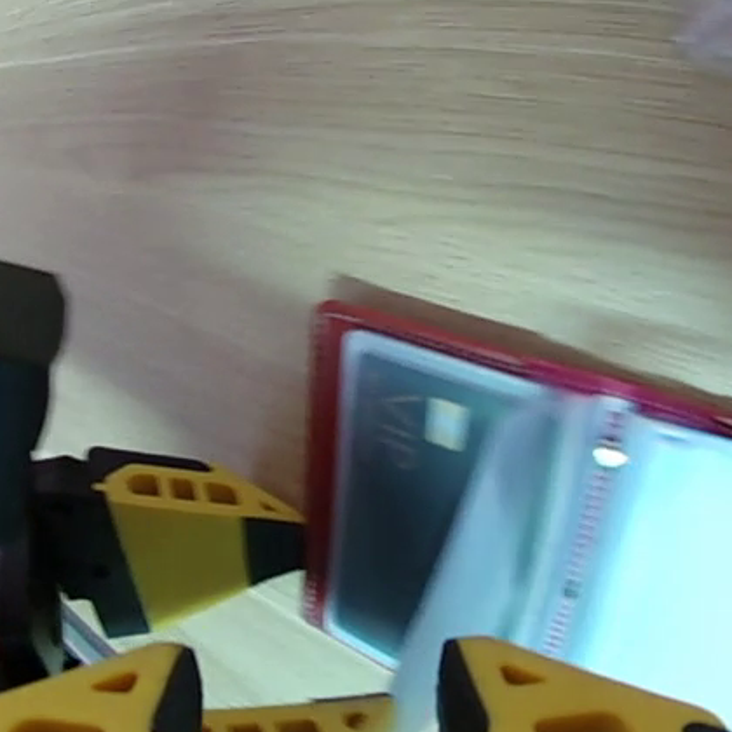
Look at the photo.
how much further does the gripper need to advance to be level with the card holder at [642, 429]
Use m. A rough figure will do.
Something like 0.05 m.
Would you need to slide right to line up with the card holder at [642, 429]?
Yes.
